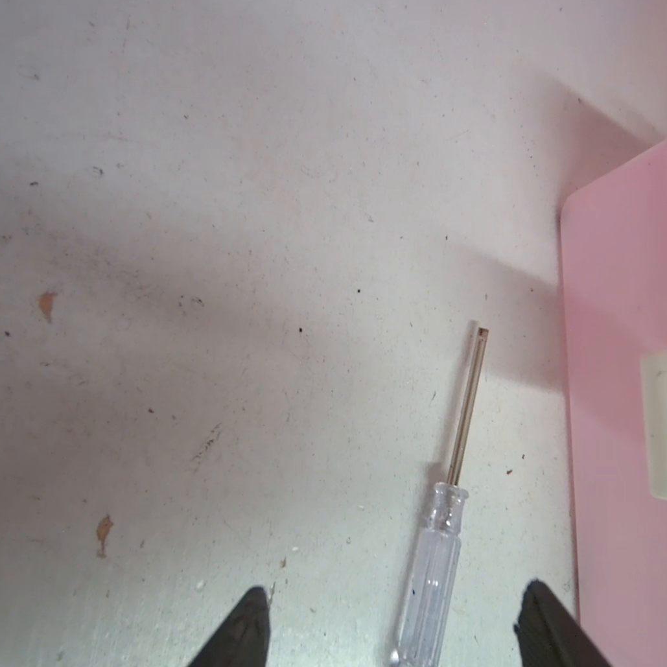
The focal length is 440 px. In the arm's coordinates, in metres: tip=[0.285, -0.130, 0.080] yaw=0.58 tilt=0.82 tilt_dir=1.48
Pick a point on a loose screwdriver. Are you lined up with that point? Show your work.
Loose screwdriver: pixel (430, 590)
Going straight down, the gripper lands at: (275, 547)
Offset right in the picture ~ 0.060 m
Offset up in the picture ~ -0.021 m
Picture right, in the arm's axes = (cos(yaw), sin(yaw)) = (cos(0.58), sin(0.58)) = (0.836, 0.548)
Picture up, in the arm's axes = (-sin(yaw), cos(yaw)) = (-0.548, 0.836)
Move = offset right * picture right + offset up * picture up = 0.060 * (0.836, 0.548) + (-0.021) * (-0.548, 0.836) = (0.062, 0.015) m
Goal = tip + move = (0.285, -0.130) + (0.062, 0.015) = (0.347, -0.115) m
Distance to move = sqrt(0.062**2 + 0.015**2) = 0.064 m
Lined up (within 0.02 m)? 0.064 >= 0.02, so no
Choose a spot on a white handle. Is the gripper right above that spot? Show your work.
White handle: pixel (665, 427)
Going straight down, the gripper lands at: (275, 547)
Offset right in the picture ~ 0.108 m
Offset up in the picture ~ 0.038 m
Picture right, in the arm's axes = (cos(yaw), sin(yaw)) = (cos(0.58), sin(0.58)) = (0.836, 0.548)
Picture up, in the arm's axes = (-sin(yaw), cos(yaw)) = (-0.548, 0.836)
Move = offset right * picture right + offset up * picture up = 0.108 * (0.836, 0.548) + 0.038 * (-0.548, 0.836) = (0.069, 0.091) m
Goal = tip + move = (0.285, -0.130) + (0.069, 0.091) = (0.354, -0.039) m
Distance to move = sqrt(0.069**2 + 0.091**2) = 0.114 m
Lined up (within 0.02 m)? 0.114 >= 0.02, so no
